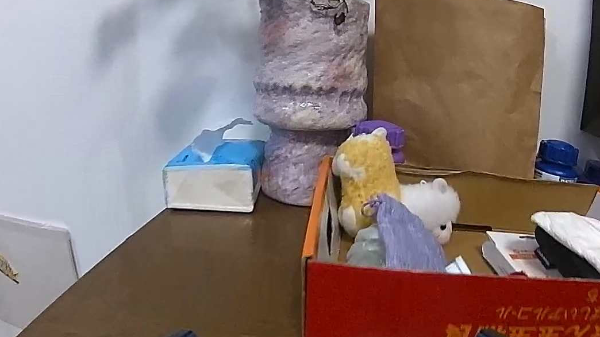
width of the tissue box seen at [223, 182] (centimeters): 7
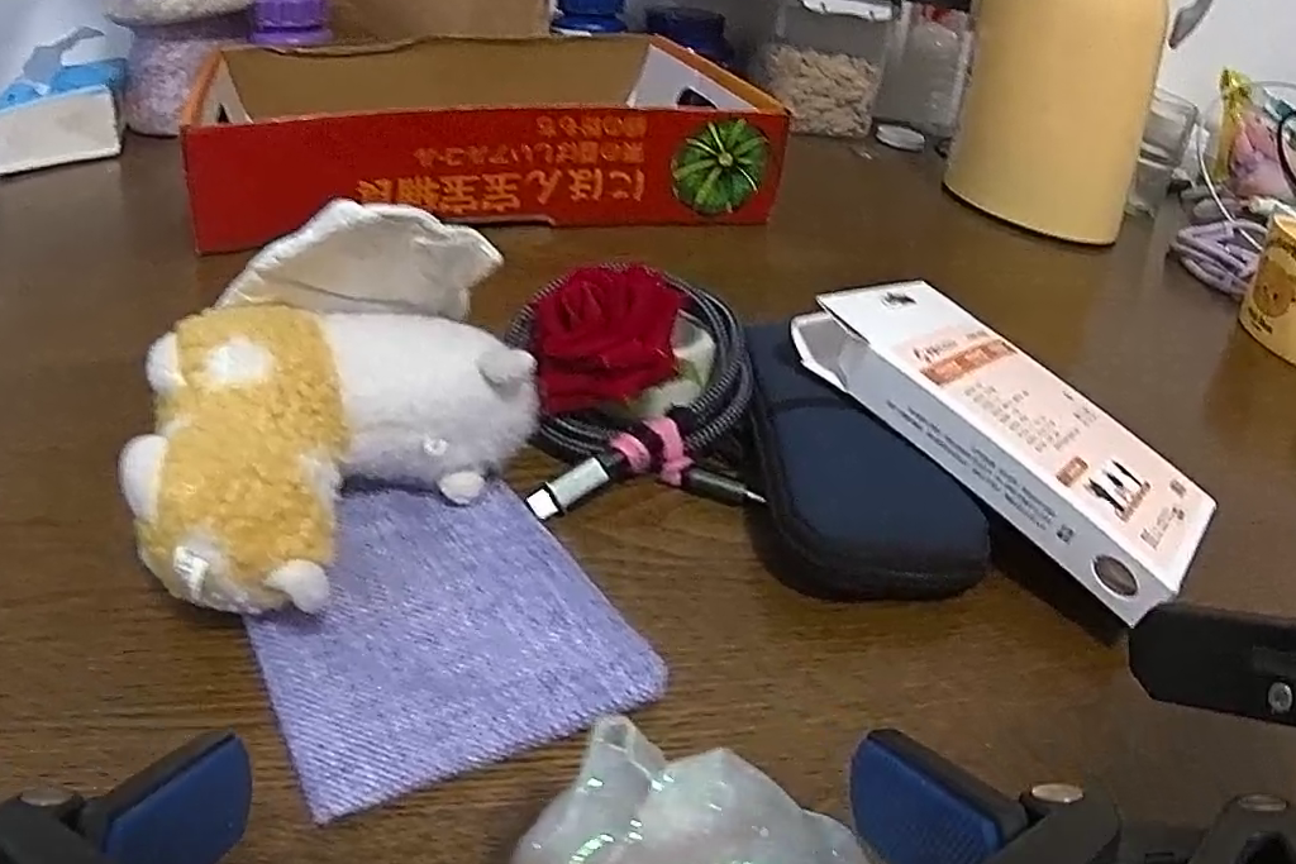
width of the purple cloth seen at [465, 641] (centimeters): 9
